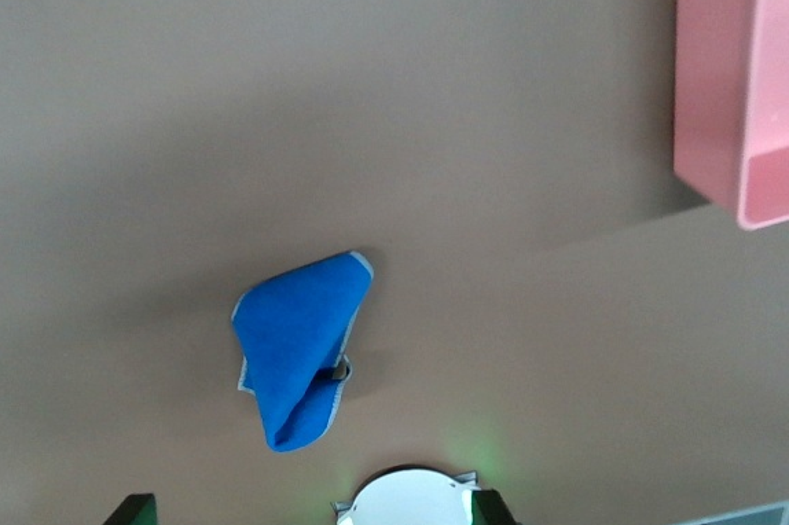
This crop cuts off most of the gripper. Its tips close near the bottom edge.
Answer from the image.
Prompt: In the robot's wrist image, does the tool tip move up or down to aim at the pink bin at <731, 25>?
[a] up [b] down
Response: a

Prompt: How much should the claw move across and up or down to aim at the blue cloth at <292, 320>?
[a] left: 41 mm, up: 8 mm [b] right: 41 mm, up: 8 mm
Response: a

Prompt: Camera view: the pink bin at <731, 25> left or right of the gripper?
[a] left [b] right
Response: b

